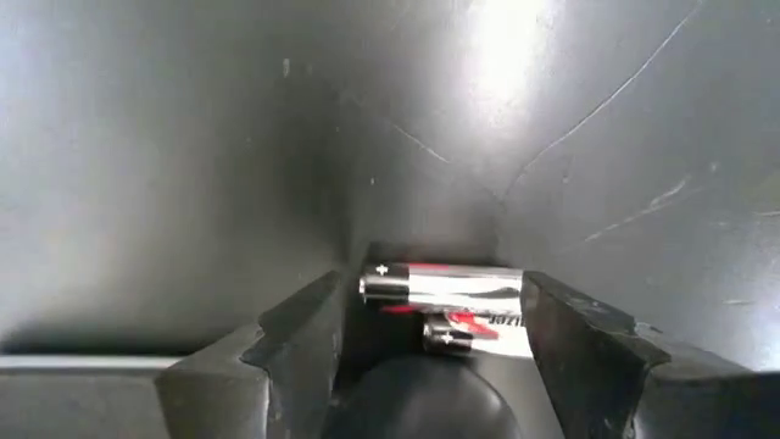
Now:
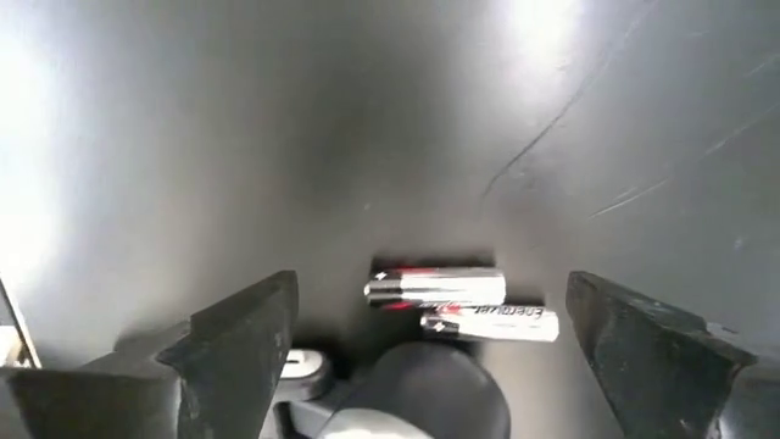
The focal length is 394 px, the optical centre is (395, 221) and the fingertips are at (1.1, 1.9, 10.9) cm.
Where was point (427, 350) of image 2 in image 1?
[428, 367]
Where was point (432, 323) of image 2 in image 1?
[438, 333]
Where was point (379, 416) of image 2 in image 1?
out of view
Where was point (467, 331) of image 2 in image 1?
[479, 345]
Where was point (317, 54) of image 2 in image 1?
out of view
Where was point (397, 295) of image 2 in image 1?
[402, 296]
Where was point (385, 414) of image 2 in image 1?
out of view
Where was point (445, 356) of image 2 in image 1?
[452, 376]
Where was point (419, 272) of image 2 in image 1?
[428, 269]
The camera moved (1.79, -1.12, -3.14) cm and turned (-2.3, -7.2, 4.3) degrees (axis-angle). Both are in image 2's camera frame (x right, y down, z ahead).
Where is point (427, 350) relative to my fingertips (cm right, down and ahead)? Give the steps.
Match in image 1: (428, 367)
Lens distortion: small
Without the rotation = (428, 367) rotated by (2.3, 7.2, -4.3) degrees = (488, 347)
Shift in x = 488 − 427 = 61 px
Pixels from centre = 488 − 395 = 93 px
Depth = (focal length × move right − pixels from centre × move ahead) ÷ shift = (394 × 1.79 − 93 × (-3.14)) ÷ 61 = (705.26 − (-292.02)) ÷ 61 = 997.28 ÷ 61 = 16.3 cm
Right of the camera = (x − centre x) × depth ÷ focal length = (427 − 395) × 16.3 ÷ 394 = 1.3 cm
Down from the camera = (y − centre y) × depth ÷ focal length = (350 − 221) × 16.3 ÷ 394 = 5.3 cm
From the fingertips = (right, down, depth) − fingertips = (1.3, 5.3, 16.3) − (1.1, 1.9, 10.9) = (0.2, 3.4, 5.4) cm
If I closed now, would that point be between the fingertips? no
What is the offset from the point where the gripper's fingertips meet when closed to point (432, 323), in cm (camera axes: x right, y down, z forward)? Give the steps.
Match in image 1: (438, 333)
Lens distortion: small
Without the rotation = (438, 333) rotated by (2.3, 7.2, -4.3) degrees = (496, 313)
Shift in x = 496 − 432 = 64 px
Pixels from centre = 496 − 395 = 101 px
Depth = (focal length × move right − pixels from centre × move ahead) ÷ shift = (394 × 1.79 − 101 × (-3.14)) ÷ 64 = (705.26 − (-317.14)) ÷ 64 = 1022.4 ÷ 64 = 16.0 cm
Right of the camera = (x − centre x) × depth ÷ focal length = (432 − 395) × 16.0 ÷ 394 = 1.5 cm
Down from the camera = (y − centre y) × depth ÷ focal length = (323 − 221) × 16.0 ÷ 394 = 4.1 cm
From the fingertips = (right, down, depth) − fingertips = (1.5, 4.1, 16.0) − (1.1, 1.9, 10.9) = (0.4, 2.2, 5.1) cm
If I closed now, would that point be between the fingertips? no
